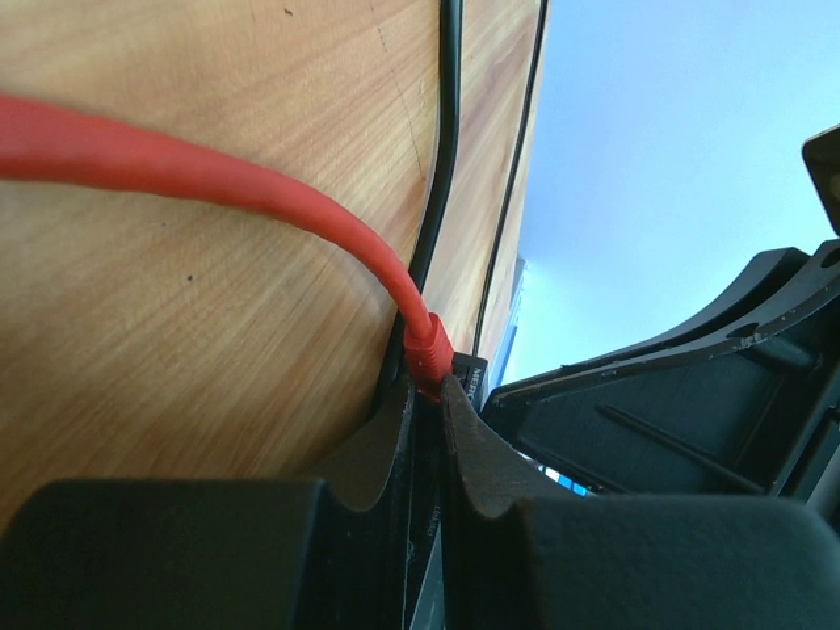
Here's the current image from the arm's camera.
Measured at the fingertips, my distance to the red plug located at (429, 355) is twenty-three millimetres.
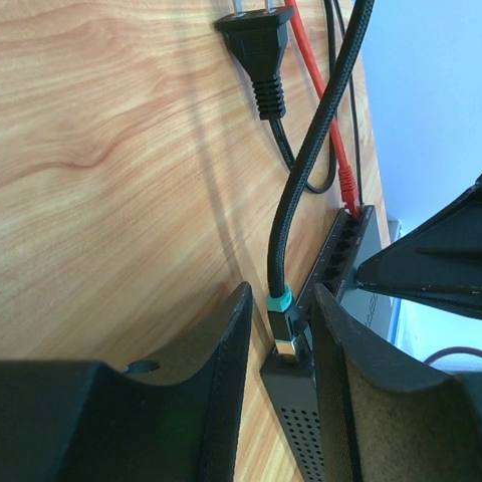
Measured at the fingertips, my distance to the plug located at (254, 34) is one hundred one millimetres.
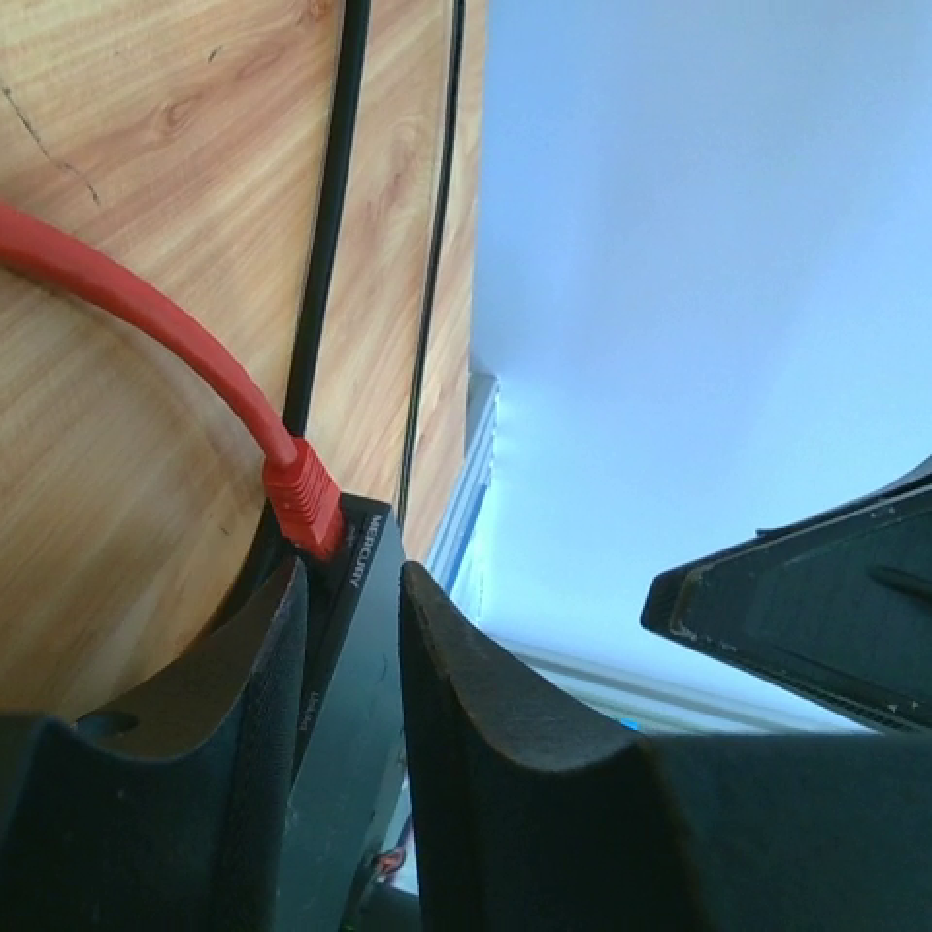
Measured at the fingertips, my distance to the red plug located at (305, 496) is eighteen millimetres.
